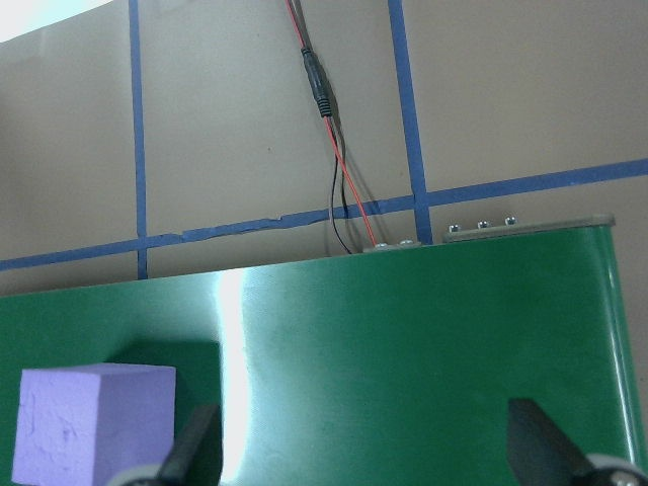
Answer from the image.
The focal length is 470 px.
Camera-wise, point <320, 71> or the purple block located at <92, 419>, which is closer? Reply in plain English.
That would be the purple block located at <92, 419>.
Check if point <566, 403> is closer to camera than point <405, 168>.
yes
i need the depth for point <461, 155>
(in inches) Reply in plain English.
Depth: 12.5 inches.
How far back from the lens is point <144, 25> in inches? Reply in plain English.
It's about 16.7 inches away.
